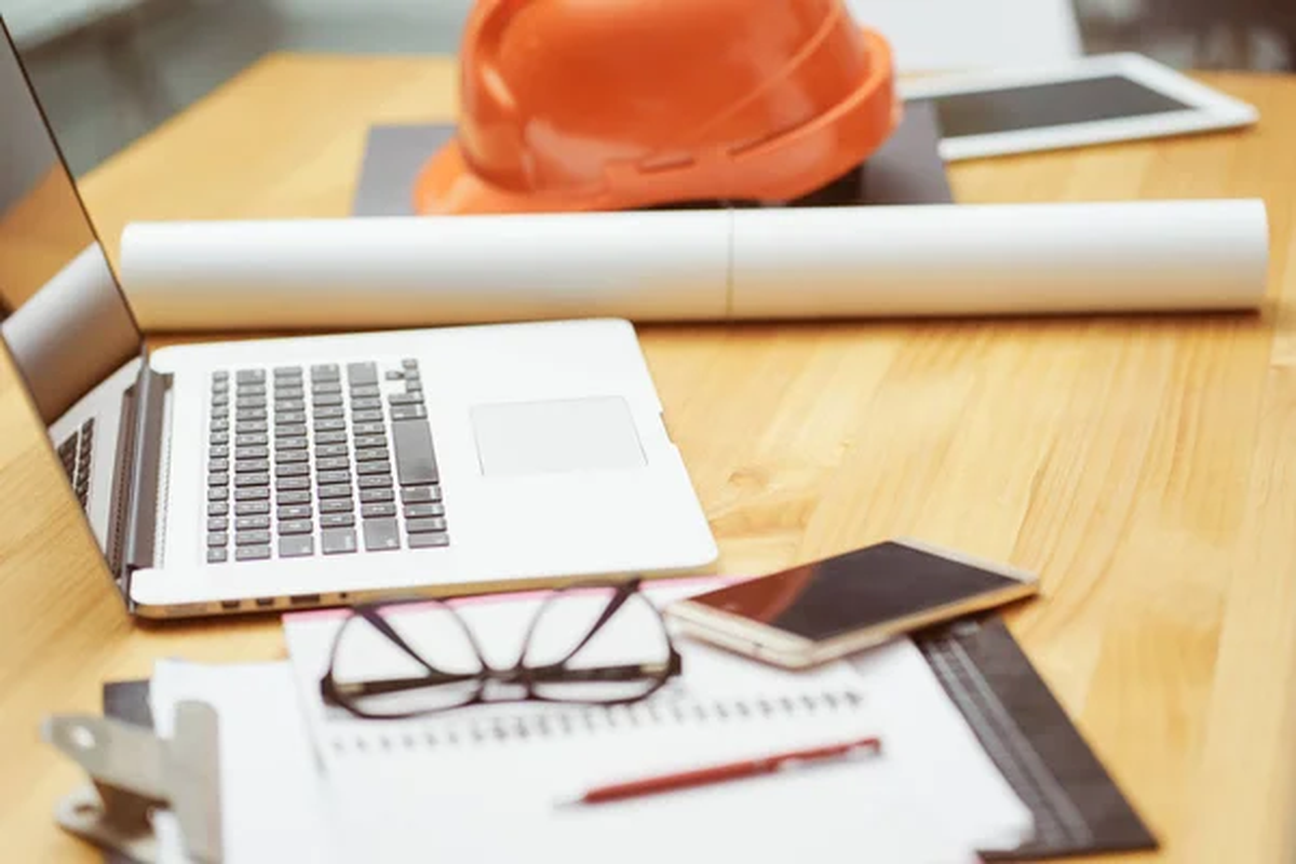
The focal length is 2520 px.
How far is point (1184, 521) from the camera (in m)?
1.15
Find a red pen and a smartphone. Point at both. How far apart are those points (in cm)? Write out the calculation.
Red pen: pixel (726, 772), depth ≈ 97.0 cm
Smartphone: pixel (847, 601), depth ≈ 106.3 cm
Gap across the image ≈ 8.0 cm
Depth gap = 106.3 − 97.0 = 9.3 cm
Total distance = √(gap across the image² + depth gap²) = √(8.0² + 9.3²) = 12.3 cm
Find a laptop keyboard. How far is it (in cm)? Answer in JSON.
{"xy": [320, 463], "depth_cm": 118.2}
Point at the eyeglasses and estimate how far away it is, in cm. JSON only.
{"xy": [463, 675], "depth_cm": 102.4}
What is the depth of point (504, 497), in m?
1.16
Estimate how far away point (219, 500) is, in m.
1.16
